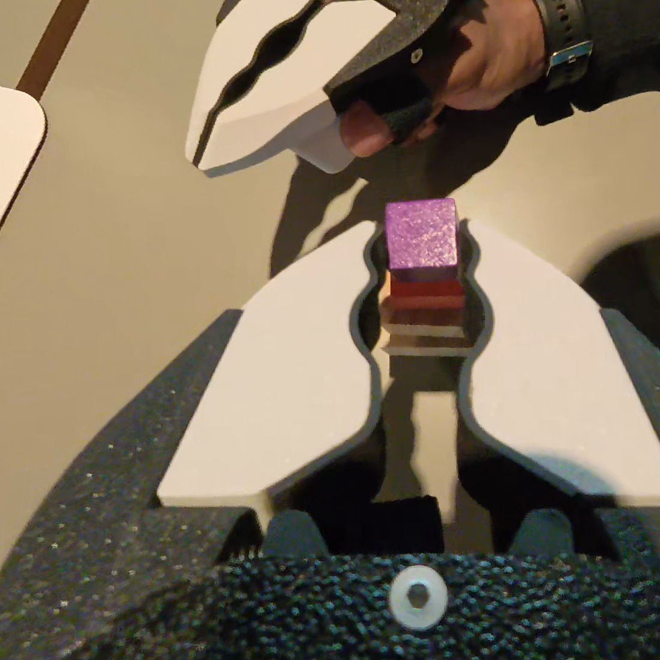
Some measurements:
Please tell me the depth of the bench located at (96, 192) as seen from the camera.

32.6 cm

Camera distance of the purple cube located at (421, 234)?

13.1 cm

Along the camera's depth axis, how much farther is the red cube located at (424, 294) than the surface at (627, 469)?

7.6 cm

Which is nearest the camera out of the surface at (473, 535) and the surface at (237, 300)?

The surface at (473, 535)

Need to know the nearer one: the surface at (168, 476) or the surface at (83, 381).

The surface at (168, 476)

the depth at the surface at (376, 396)?

7.9 cm

What is the depth value of the surface at (590, 36)?

21.7 cm

What's the straight distance from the red cube located at (424, 294) over to the bench located at (96, 192)?

26.2 cm

